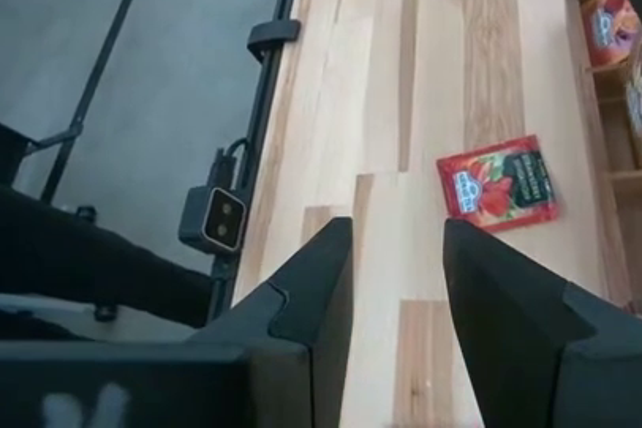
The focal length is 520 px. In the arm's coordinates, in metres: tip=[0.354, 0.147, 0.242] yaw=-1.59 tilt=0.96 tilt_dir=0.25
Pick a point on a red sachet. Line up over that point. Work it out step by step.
Red sachet: pixel (497, 183)
Going straight down, the gripper lands at: (518, 380)
Offset right in the picture: about 0.007 m, ignoring height (the point only appears left of the landing spot because of the viewpoint)
Offset up in the picture: about 0.128 m
Picture right, in the arm's axes = (cos(yaw), sin(yaw)) = (cos(-1.59), sin(-1.59)) = (-0.019, -1.000)
Picture up, in the arm's axes = (-sin(yaw), cos(yaw)) = (1.000, -0.019)
Move = offset right * picture right + offset up * picture up = 0.007 * (-0.019, -1.000) + 0.128 * (1.000, -0.019) = (0.128, -0.009) m
Target = tip + move = (0.354, 0.147) + (0.128, -0.009) = (0.482, 0.138) m
Length of the move = sqrt(0.128^2 + (-0.009)^2) = 0.128 m
Lined up already (within 0.02 m)? 0.128 >= 0.02, so no
